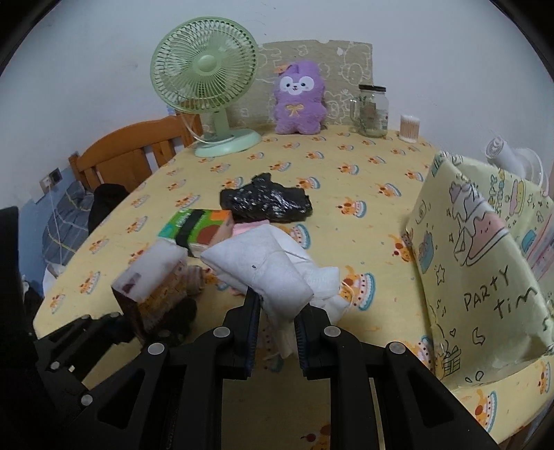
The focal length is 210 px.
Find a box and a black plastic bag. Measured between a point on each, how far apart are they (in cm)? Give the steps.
Box: at (195, 230), depth ≈ 20.2 cm
Black plastic bag: at (260, 200), depth ≈ 21.8 cm
Offset in the image plane ≈ 7.1 cm
Depth offset = 21.8 - 20.2 = 1.6 cm
Total distance = √(offset in the image plane² + depth offset²) = √(7.1² + 1.6²) = 7.3 cm
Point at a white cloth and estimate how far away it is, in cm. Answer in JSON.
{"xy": [262, 258], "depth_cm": 11.0}
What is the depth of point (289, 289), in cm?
9.5
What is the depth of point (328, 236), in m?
0.209
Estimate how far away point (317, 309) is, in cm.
9.4
